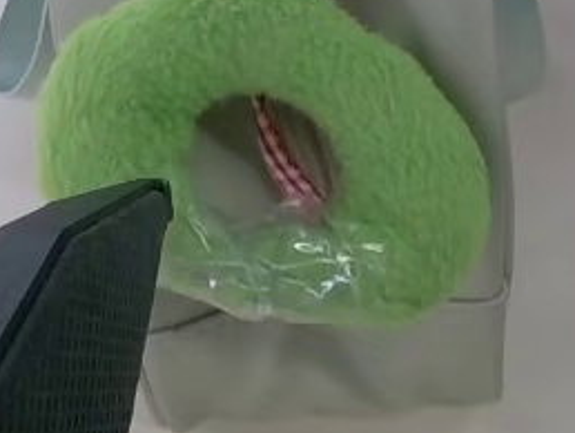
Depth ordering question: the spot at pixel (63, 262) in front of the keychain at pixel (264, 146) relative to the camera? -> yes
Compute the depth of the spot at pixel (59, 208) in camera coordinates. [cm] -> Somewhere near 8.9 cm.
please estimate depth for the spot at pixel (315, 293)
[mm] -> Around 156 mm.
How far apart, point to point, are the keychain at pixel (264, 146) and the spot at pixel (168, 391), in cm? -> I'd say 9.8 cm.
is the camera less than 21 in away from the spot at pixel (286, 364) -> yes
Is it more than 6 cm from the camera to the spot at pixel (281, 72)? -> yes
